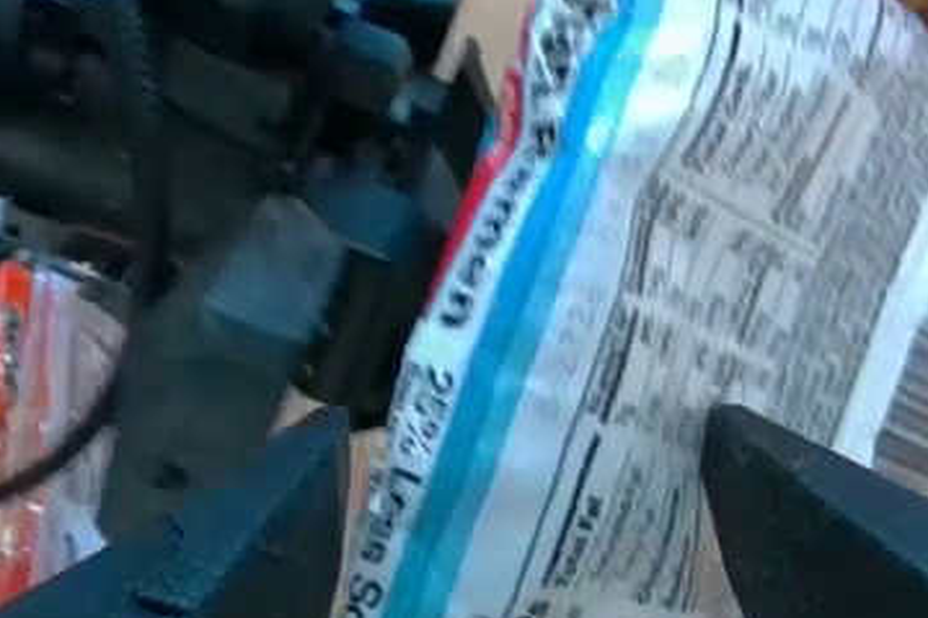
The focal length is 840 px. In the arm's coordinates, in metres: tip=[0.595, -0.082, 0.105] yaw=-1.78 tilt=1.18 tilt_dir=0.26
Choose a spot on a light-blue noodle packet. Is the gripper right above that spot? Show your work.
Light-blue noodle packet: at (683, 290)
Going straight down, the gripper lands at: (865, 587)
Offset right in the image ≈ 0.024 m (as if seen from straight overhead; perspective puts the point's pixel left of the landing spot)
Offset up in the image ≈ 0.014 m
Image right, in the arm's axes = (cos(yaw), sin(yaw)) = (cos(-1.78), sin(-1.78)) = (-0.208, -0.978)
Image up, in the arm's axes = (-sin(yaw), cos(yaw)) = (0.978, -0.208)
Move = offset right × image right + offset up × image up = 0.024 × (-0.208, -0.978) + 0.014 × (0.978, -0.208) = (0.009, -0.026) m
Target = tip + move = (0.595, -0.082) + (0.009, -0.026) = (0.604, -0.108) m
Length of the move = √(0.009² + (-0.026)²) = 0.028 m
Lined up (within 0.02 m)? 0.028 ≥ 0.02, so no
